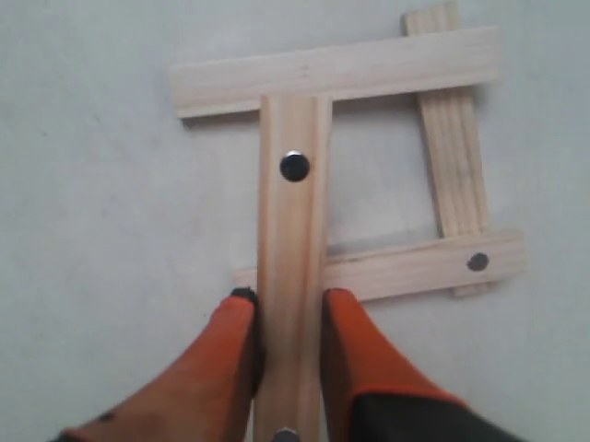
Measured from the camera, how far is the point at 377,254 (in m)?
0.169

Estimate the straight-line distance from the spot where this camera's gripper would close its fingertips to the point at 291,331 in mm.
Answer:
20

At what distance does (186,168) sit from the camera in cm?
15.9

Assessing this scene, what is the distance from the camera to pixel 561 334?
19.6 cm

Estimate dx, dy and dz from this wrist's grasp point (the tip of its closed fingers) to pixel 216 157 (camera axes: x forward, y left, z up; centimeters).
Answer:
(3.9, 2.7, 4.8)

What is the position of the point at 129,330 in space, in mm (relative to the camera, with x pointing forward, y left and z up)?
(171, 61, -48)

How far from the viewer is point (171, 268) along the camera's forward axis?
167 mm

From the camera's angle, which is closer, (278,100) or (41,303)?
(278,100)

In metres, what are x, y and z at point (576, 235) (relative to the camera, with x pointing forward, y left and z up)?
(0.186, -0.115, -0.013)

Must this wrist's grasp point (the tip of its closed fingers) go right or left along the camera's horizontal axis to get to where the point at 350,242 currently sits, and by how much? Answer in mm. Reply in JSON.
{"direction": "right", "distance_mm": 23}

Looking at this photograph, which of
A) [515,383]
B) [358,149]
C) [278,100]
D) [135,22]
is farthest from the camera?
[515,383]

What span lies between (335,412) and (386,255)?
10.8cm

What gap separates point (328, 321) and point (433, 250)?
86 mm

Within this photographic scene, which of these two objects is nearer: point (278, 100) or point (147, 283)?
point (278, 100)

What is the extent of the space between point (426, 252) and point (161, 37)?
119 mm

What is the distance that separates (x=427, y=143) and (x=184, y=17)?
92 mm

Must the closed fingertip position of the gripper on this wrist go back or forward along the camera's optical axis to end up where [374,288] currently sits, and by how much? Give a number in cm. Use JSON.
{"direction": "forward", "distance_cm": 5.2}

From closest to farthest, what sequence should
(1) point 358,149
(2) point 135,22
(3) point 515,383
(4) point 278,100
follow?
1. (4) point 278,100
2. (2) point 135,22
3. (1) point 358,149
4. (3) point 515,383

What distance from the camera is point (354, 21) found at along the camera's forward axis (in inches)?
6.07

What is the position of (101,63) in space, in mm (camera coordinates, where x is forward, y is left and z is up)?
(147, 61, 45)

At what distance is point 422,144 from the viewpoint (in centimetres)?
16.9

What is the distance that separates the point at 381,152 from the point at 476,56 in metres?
0.044

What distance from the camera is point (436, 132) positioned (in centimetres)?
16.1

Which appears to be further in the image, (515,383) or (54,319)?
(515,383)

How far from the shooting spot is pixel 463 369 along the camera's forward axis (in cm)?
19.4

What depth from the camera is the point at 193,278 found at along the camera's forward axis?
16.9 centimetres
